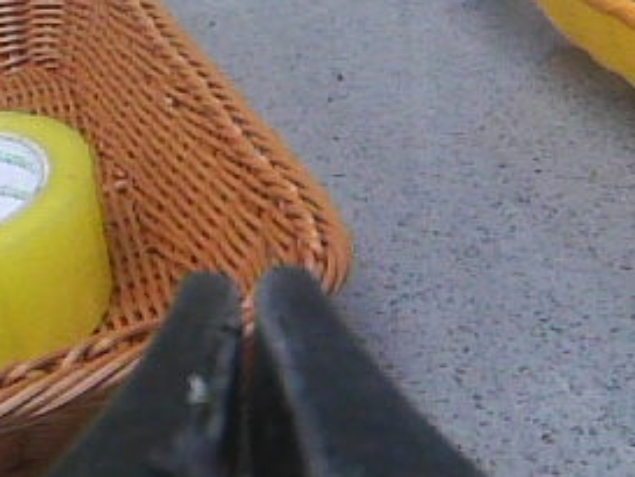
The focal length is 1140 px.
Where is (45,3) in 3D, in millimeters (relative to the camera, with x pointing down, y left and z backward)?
(-119, 139, -569)

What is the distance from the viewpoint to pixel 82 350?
11.74 inches

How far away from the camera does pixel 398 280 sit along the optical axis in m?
0.426

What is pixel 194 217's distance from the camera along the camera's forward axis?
0.408 metres

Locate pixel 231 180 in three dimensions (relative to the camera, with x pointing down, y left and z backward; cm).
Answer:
(-2.0, 2.9, -39.0)

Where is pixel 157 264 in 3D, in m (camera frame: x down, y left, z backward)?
(0.009, 0.059, -0.420)

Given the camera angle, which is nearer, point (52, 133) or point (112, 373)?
point (112, 373)

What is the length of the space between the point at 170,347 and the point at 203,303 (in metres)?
0.010

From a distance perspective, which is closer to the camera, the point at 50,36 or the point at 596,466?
the point at 596,466

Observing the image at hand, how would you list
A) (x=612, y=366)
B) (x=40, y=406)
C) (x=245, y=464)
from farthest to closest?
(x=612, y=366)
(x=40, y=406)
(x=245, y=464)

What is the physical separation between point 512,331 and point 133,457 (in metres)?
0.332

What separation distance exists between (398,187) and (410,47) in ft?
0.452

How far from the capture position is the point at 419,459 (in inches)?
3.15

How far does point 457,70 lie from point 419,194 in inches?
4.54

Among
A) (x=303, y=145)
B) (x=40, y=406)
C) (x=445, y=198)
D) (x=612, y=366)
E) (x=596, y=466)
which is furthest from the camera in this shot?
(x=303, y=145)

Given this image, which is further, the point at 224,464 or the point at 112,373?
the point at 112,373

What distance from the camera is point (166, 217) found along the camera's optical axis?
42.6cm

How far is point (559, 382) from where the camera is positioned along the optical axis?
37.7cm

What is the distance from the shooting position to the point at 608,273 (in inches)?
16.58

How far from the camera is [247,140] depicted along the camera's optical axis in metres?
0.383

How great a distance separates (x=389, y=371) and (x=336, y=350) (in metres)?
0.293

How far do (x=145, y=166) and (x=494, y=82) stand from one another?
0.189m

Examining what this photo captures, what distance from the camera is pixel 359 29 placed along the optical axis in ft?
2.021
